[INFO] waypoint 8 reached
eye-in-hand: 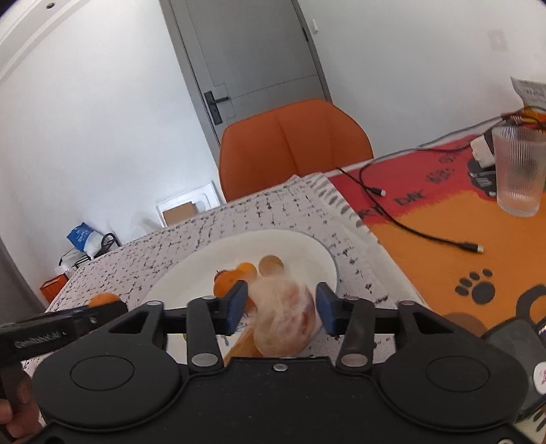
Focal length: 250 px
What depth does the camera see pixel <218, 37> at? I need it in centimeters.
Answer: approx. 129.6 centimetres
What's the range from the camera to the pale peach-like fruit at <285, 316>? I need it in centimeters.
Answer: approx. 12.0 centimetres
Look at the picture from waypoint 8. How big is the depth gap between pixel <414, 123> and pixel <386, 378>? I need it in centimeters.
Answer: approx. 79.9 centimetres
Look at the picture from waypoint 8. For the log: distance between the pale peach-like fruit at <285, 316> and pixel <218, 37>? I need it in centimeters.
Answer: approx. 177.7 centimetres
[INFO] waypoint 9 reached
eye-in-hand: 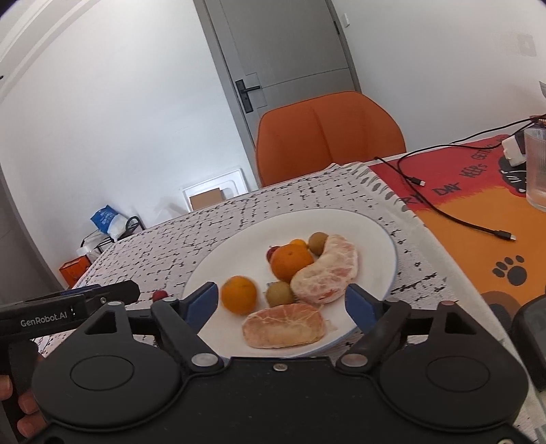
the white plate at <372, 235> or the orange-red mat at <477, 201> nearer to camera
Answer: the white plate
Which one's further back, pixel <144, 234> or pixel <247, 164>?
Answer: pixel <247, 164>
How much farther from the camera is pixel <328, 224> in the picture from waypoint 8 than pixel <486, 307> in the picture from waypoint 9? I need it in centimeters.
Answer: 19.4 centimetres
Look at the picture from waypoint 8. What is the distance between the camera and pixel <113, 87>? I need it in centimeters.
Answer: approx. 130.1 centimetres
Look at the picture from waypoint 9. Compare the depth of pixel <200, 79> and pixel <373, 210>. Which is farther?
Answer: pixel <200, 79>
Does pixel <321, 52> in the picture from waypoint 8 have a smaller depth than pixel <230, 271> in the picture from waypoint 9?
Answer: no
